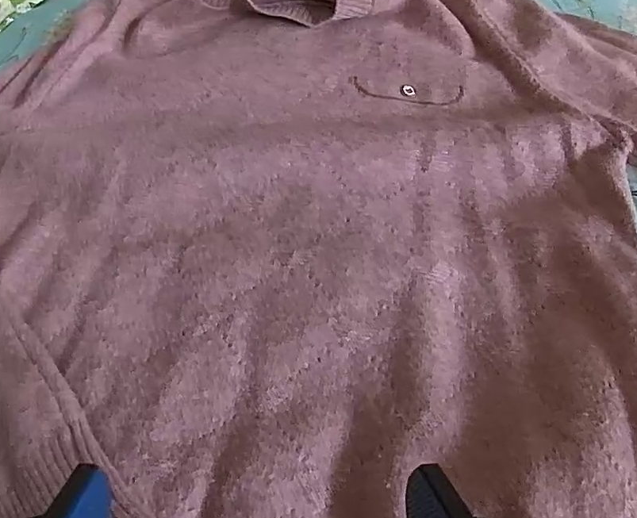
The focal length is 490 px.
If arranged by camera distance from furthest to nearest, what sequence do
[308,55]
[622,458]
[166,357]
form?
1. [308,55]
2. [166,357]
3. [622,458]

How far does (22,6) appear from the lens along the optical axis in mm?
469

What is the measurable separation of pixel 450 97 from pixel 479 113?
0.02 meters

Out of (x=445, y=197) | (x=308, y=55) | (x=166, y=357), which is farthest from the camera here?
(x=308, y=55)

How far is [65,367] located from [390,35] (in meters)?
0.32

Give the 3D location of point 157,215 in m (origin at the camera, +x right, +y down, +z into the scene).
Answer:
(-0.096, -0.028, 0.282)

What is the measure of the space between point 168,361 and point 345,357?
86 millimetres

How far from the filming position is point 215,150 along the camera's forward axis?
306 millimetres

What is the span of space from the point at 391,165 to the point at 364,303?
10.1 cm

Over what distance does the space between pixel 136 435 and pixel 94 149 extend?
21.8cm

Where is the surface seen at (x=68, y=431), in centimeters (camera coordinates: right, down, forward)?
(-10.9, 7.3, 18.3)

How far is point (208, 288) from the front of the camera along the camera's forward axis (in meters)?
0.25

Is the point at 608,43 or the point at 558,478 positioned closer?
the point at 558,478

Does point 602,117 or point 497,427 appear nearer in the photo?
point 497,427

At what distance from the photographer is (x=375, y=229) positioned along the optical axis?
0.872ft

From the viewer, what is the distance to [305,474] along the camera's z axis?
0.620ft

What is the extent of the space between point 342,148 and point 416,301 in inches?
4.44

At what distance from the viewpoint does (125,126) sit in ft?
1.08

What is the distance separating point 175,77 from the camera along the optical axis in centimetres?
35.6

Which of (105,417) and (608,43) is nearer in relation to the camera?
(105,417)

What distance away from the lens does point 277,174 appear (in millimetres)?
292

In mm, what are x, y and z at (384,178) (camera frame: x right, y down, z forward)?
(40, -49, 289)

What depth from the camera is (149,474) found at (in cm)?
18.9
